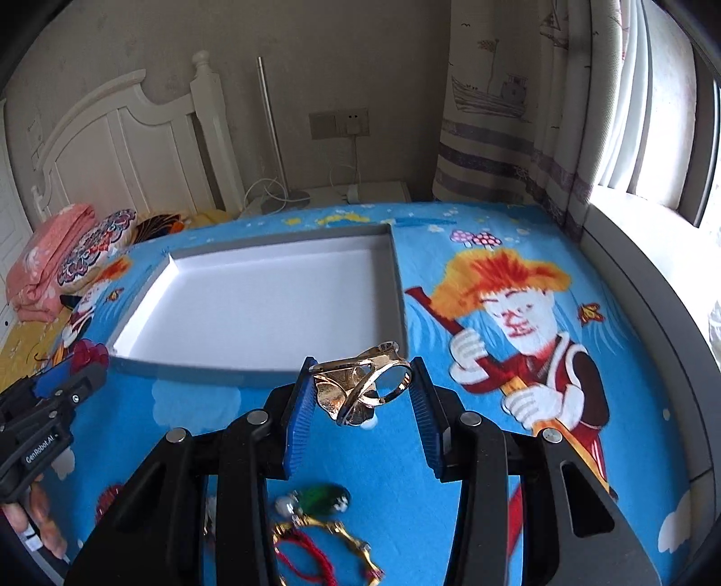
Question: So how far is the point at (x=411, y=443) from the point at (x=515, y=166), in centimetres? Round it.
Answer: 55 cm

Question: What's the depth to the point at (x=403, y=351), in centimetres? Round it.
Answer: I'd estimate 17 cm.

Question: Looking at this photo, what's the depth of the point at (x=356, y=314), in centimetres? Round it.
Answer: That's 24 cm.

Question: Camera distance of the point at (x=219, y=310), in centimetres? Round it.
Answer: Estimated at 26 cm.

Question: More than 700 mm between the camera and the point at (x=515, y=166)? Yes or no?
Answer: No

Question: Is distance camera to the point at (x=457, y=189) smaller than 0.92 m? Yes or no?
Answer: Yes

